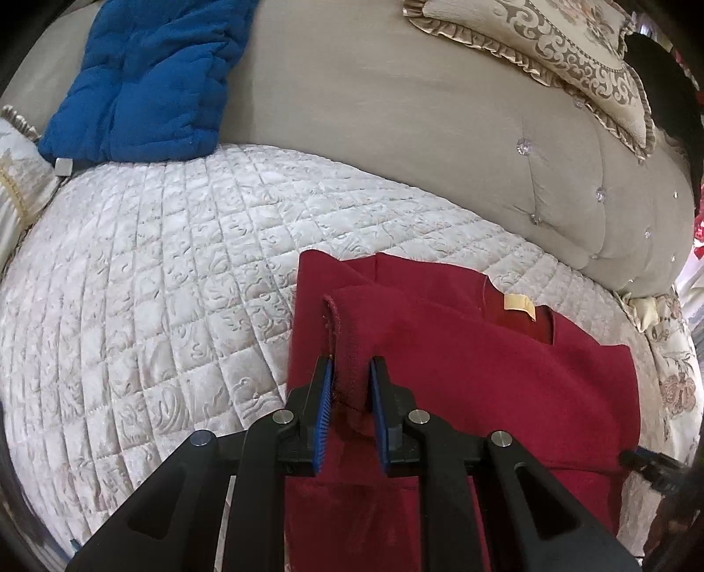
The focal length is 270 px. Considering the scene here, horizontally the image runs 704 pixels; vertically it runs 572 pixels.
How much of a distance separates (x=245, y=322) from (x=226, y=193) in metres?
0.165

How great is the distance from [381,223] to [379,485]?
0.244m

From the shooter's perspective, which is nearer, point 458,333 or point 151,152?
point 458,333

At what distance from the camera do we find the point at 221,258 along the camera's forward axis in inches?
8.25

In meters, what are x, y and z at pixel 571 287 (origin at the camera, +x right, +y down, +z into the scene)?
(0.335, -0.011, 0.312)

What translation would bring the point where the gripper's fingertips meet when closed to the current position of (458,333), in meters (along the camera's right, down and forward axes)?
(0.059, -0.014, 0.009)

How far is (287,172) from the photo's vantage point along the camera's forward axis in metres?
0.308

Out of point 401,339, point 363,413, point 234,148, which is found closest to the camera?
point 363,413

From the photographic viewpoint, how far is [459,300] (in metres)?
0.219

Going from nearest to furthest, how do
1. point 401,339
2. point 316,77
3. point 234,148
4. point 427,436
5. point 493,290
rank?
point 427,436 < point 401,339 < point 493,290 < point 316,77 < point 234,148

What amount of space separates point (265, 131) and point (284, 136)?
1.37 inches

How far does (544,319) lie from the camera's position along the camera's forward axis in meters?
0.244

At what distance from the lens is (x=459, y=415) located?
0.120 meters

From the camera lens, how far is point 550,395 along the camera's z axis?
0.127 metres

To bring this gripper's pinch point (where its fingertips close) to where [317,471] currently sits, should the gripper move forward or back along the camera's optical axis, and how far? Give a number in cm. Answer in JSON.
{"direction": "back", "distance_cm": 6.9}

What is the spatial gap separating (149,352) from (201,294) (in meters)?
0.062

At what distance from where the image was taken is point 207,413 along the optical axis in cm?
13.9

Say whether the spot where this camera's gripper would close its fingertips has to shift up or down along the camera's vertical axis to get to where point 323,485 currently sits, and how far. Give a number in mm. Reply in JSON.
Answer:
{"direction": "down", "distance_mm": 48}

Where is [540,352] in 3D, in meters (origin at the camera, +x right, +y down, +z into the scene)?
(0.123, 0.037, 0.142)

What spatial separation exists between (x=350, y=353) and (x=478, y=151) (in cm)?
33.8

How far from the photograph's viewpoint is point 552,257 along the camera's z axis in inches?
14.05

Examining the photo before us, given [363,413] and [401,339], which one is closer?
[363,413]

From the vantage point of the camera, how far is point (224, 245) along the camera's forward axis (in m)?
0.219

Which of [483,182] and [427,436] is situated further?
[483,182]

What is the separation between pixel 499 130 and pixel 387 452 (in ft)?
1.270

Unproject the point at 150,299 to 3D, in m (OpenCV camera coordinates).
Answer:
(-0.160, 0.004, 0.171)

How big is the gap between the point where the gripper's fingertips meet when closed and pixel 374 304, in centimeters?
3.3
